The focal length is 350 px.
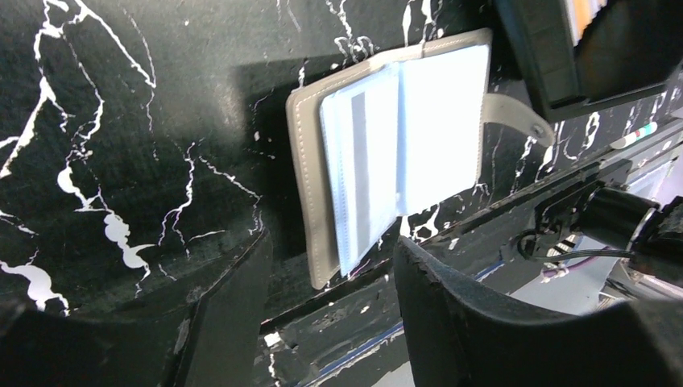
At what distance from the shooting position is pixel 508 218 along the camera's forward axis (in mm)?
331

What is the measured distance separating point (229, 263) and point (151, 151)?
65mm

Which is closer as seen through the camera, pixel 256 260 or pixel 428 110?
pixel 256 260

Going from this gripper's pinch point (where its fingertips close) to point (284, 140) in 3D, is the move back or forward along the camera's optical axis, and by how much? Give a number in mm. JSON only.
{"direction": "forward", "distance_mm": 20}

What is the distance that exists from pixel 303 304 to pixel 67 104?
0.165 m

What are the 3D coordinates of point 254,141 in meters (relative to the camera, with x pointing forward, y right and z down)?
(0.161, -0.037, -0.026)

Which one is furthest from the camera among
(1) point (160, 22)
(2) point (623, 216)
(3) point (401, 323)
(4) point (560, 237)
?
(4) point (560, 237)

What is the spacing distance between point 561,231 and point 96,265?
0.427 meters

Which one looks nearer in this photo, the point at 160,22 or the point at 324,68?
the point at 160,22

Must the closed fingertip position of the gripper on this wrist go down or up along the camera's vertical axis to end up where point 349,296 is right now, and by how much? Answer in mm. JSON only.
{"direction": "down", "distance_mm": 53}

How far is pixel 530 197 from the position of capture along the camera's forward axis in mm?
339

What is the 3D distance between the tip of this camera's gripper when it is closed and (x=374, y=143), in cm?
5.5

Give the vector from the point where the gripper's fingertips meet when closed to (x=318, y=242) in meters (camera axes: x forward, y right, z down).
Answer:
(0.021, -0.006, 0.004)

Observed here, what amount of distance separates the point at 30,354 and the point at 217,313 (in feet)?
0.163

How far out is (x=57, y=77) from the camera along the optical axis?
0.115 m

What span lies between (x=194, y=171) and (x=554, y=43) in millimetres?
207

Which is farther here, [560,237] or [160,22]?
[560,237]

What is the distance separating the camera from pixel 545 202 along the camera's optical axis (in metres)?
0.358

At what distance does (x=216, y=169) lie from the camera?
6.18 inches

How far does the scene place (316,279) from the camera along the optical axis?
18.0cm

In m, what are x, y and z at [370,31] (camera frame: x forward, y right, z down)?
(0.172, 0.018, -0.082)

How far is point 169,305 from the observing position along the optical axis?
72 mm

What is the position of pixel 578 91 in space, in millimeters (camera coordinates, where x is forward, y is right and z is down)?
(220, 155, -67)

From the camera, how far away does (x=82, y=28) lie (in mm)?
113

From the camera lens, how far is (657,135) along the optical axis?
47.6 cm

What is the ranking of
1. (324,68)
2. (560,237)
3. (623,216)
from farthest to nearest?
(560,237) → (623,216) → (324,68)

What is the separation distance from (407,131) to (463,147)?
0.054 metres
